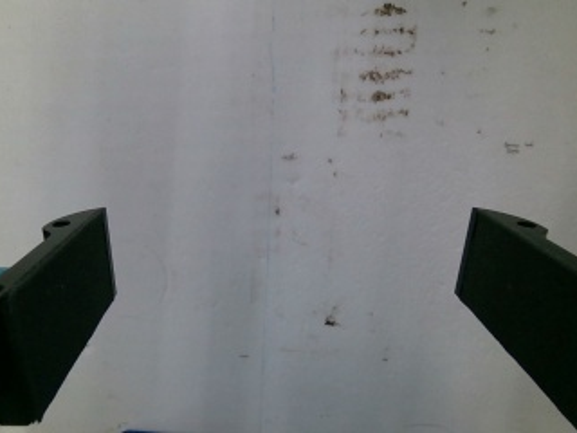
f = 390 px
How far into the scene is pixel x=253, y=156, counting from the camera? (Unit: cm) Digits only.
22.4
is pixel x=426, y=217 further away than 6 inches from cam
Yes
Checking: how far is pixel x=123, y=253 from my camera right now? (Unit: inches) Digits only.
9.0
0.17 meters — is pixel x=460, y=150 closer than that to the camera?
No
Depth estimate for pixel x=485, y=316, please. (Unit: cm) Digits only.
9.9
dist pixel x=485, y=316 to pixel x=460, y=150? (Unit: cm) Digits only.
15.5
